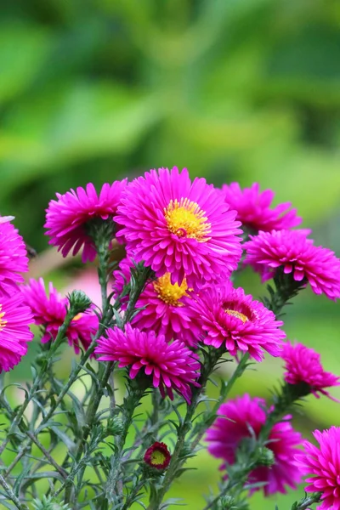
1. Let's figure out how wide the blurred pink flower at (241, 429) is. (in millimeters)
39mm
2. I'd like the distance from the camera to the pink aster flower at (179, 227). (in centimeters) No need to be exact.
31cm
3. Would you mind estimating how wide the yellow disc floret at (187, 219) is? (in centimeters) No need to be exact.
1cm
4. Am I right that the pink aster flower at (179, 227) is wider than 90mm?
no
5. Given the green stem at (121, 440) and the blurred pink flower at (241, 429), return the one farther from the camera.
the blurred pink flower
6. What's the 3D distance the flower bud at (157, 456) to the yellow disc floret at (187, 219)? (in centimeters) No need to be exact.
7cm
